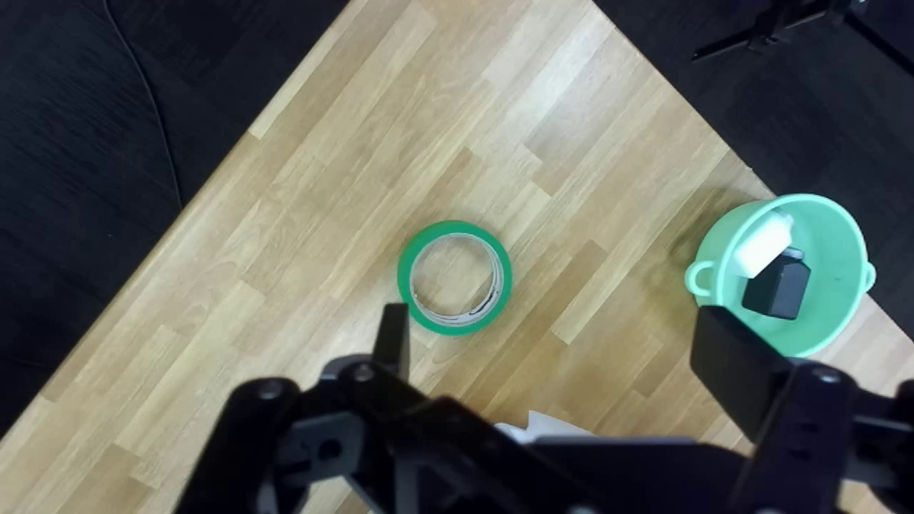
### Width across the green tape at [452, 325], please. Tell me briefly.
The true width of the green tape at [452, 325] is 3.9 in.

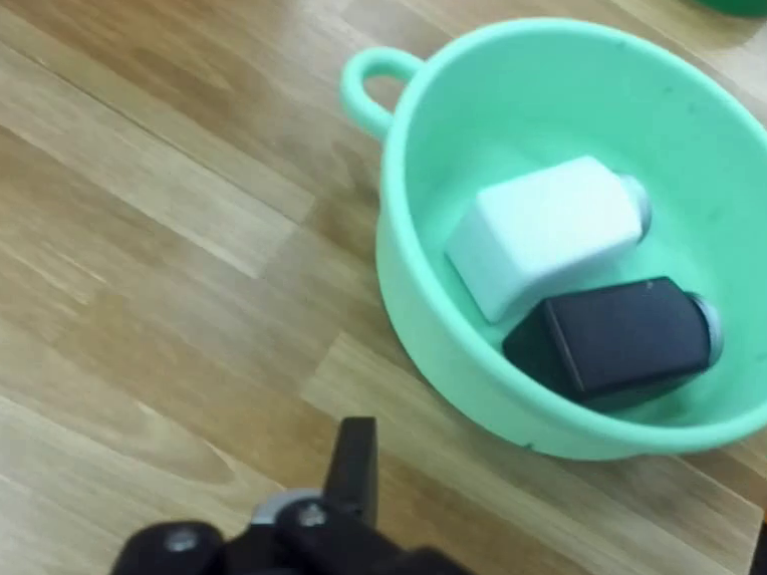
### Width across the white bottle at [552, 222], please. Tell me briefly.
The true width of the white bottle at [552, 222] is 1.6 in.

